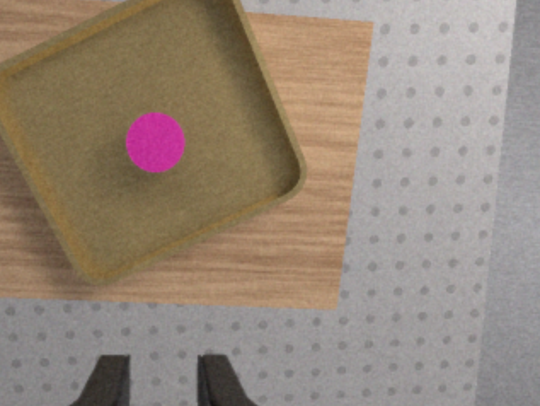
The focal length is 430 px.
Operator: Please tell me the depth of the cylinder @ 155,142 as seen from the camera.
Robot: 40 centimeters
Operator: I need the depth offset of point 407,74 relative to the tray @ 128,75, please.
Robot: 8 centimeters
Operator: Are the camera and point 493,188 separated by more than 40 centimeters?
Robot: yes
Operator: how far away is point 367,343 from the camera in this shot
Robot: 53 centimeters
